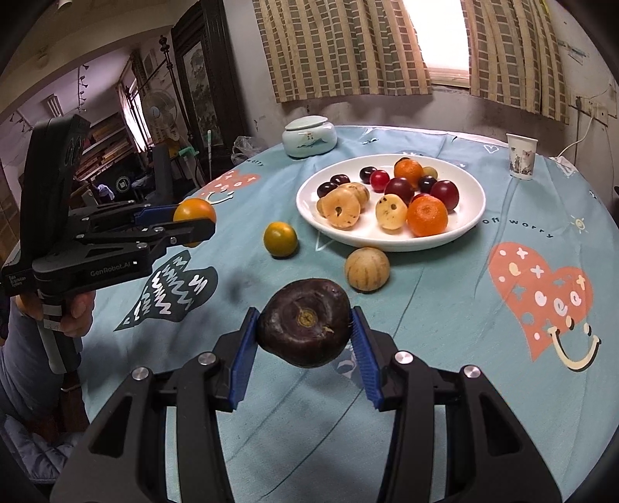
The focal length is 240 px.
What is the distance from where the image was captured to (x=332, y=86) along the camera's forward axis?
3.353 feet

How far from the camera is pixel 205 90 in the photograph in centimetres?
130.1

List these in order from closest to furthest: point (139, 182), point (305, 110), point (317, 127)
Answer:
point (317, 127), point (305, 110), point (139, 182)

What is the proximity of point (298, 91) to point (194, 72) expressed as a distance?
3.117 ft

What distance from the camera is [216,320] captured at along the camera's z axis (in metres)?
0.217

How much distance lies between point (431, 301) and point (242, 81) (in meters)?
1.794

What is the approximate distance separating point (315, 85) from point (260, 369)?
4.318 feet

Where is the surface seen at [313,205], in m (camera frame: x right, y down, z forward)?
(0.009, -0.065, 0.324)

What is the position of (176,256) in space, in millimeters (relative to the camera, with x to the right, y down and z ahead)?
(-196, 6, 320)

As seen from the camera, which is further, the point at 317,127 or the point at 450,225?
the point at 317,127

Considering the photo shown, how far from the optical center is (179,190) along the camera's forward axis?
96.50 inches

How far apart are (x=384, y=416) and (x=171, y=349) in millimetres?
201

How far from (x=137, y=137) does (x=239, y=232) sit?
4.058 m

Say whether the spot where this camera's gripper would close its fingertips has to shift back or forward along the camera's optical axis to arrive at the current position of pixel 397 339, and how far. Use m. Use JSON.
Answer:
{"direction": "forward", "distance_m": 0.039}

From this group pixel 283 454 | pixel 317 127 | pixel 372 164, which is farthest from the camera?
pixel 317 127

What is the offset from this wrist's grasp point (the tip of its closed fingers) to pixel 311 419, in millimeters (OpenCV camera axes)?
(2, 78, 5)

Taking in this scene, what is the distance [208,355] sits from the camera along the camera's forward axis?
74mm

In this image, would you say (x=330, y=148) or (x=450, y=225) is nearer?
(x=450, y=225)

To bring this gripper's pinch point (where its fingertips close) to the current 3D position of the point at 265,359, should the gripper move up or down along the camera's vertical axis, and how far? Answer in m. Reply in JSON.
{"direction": "down", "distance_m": 0.051}

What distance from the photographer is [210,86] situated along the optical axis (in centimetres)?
125.1

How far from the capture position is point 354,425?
125 millimetres

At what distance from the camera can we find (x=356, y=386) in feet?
0.487

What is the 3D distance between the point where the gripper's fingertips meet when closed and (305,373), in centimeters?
6.5

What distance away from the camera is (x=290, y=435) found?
0.416 ft

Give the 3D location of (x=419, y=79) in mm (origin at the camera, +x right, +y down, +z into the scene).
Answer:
(490, -753, 739)

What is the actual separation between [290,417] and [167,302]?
19.6cm

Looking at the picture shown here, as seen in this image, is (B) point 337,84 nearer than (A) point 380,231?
No
